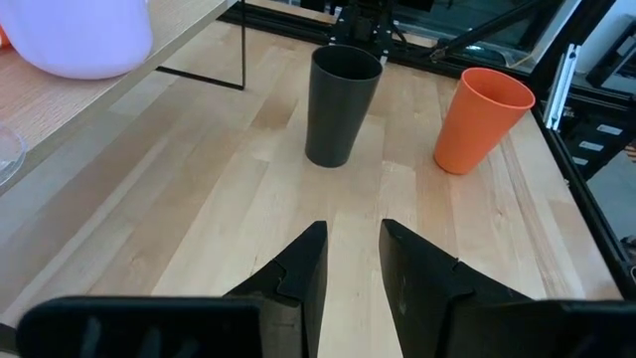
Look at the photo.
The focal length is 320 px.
what's the in-plane offset to the red-orange cup at (x=480, y=113) from the tool tip's line
Answer in cm. Reply in plain English.
17.1 centimeters right and 0.5 centimeters up to line up with the red-orange cup at (x=480, y=113).
How far vertically does the black cup at (x=345, y=68) sit from the gripper's forward line, in the gripper's own frame, in cm? Reply in plain English.
Just 5.3 centimeters up.
how far away is the red-orange cup at (x=480, y=113) from the camera in this shot
Answer in cm. Reply in plain English.
Estimated at 36.5 centimeters.
find the forward offset of the black cup at (x=345, y=68) from the fingertips along the gripper's pointing direction
Answer in cm. Reply in plain English.
30.3 centimeters in the pointing direction.
